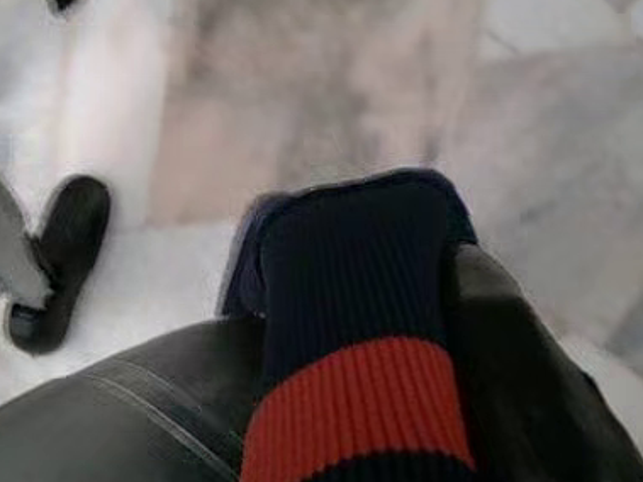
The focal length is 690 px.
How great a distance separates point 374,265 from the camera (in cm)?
7.2

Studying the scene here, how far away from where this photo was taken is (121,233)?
0.716 meters

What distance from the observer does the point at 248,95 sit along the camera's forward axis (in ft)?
2.383

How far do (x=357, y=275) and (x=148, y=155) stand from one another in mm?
685

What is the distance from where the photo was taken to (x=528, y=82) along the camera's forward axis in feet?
2.365

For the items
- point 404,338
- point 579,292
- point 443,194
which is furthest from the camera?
point 579,292

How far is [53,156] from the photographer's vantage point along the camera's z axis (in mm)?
728

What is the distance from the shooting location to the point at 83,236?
2.268 feet

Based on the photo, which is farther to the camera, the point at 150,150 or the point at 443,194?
the point at 150,150

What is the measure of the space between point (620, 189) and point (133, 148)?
510 millimetres

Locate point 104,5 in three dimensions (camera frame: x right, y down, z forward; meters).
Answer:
(-0.241, -0.261, 0.743)

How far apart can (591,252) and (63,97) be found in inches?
22.83

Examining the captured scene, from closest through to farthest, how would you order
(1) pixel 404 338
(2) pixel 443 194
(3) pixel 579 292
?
(1) pixel 404 338 < (2) pixel 443 194 < (3) pixel 579 292

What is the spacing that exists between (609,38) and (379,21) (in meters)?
0.248

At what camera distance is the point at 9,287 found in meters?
0.569

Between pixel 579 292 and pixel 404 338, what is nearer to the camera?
pixel 404 338

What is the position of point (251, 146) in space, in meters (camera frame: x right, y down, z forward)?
(-0.073, -0.100, 0.720)

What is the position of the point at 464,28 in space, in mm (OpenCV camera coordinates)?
(154, -230, 730)

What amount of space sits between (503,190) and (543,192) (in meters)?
0.042

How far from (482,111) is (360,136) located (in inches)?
5.18

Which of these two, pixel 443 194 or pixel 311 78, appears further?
pixel 311 78

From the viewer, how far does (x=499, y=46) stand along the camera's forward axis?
72.7 cm

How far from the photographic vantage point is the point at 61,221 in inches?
27.05
